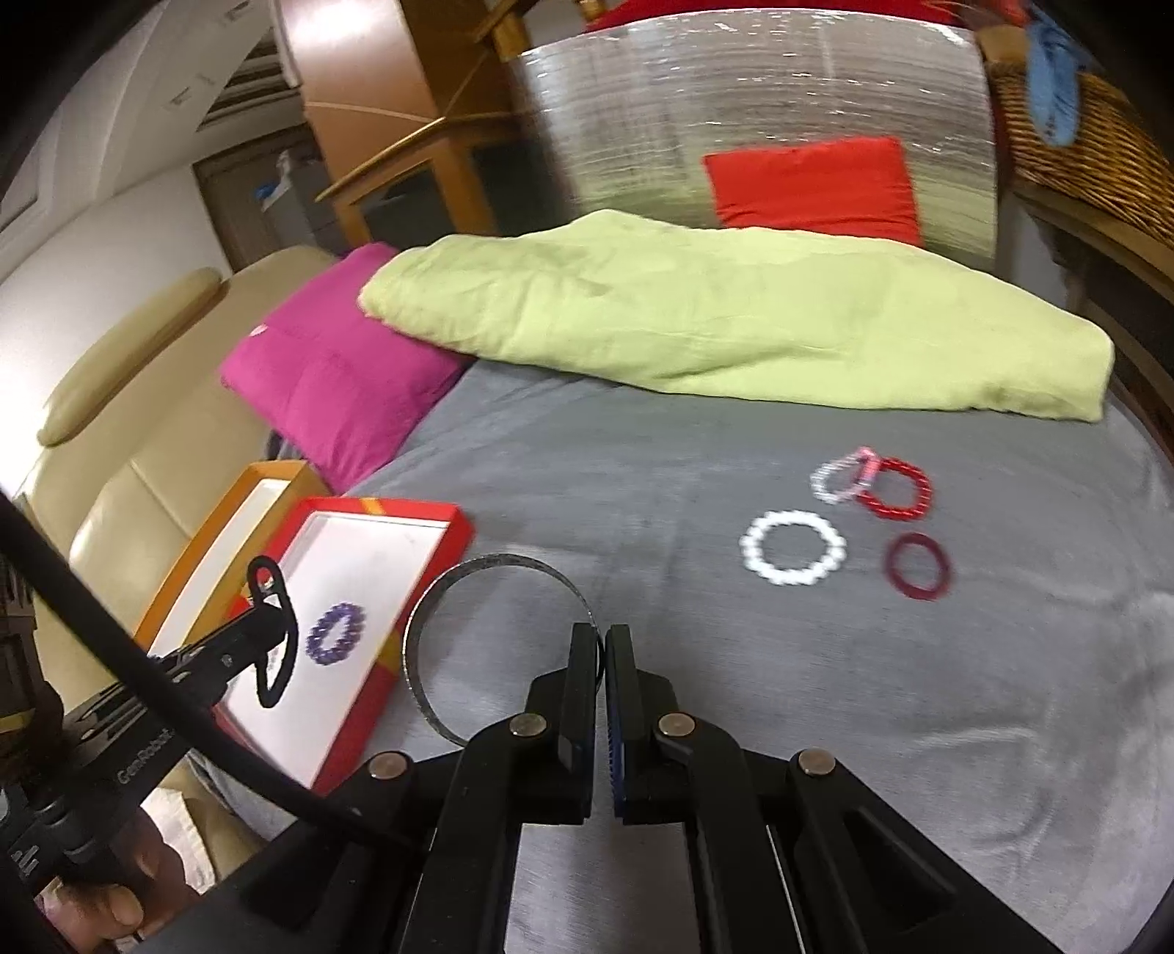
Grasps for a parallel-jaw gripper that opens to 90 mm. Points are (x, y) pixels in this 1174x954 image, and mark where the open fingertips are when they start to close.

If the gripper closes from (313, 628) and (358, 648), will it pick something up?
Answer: Yes

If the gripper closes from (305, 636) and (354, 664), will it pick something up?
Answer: Yes

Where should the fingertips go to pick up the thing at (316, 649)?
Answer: [[309, 674], [359, 592]]

